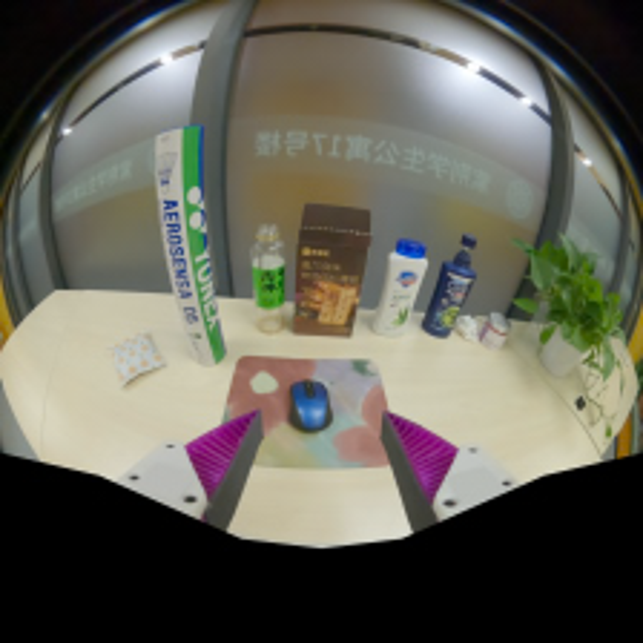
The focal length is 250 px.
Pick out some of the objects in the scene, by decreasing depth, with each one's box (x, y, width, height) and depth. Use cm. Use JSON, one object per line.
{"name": "white tissue packet", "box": [456, 316, 23, 26], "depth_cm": 53.1}
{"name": "small white jar", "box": [479, 313, 29, 37], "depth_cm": 48.7}
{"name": "dark blue bottle", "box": [422, 235, 55, 104], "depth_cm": 44.0}
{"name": "white bottle", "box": [373, 238, 55, 98], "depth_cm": 42.4}
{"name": "clear plastic bottle", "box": [250, 224, 34, 109], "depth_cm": 40.2}
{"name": "colorful mouse pad", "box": [224, 356, 164, 112], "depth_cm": 40.0}
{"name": "brown cardboard box", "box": [293, 204, 77, 132], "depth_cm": 38.8}
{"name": "white tissue packet", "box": [112, 333, 54, 52], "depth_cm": 38.2}
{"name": "blue computer mouse", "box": [290, 379, 43, 52], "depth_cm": 34.1}
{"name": "shuttlecock tube", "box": [155, 126, 72, 241], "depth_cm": 21.0}

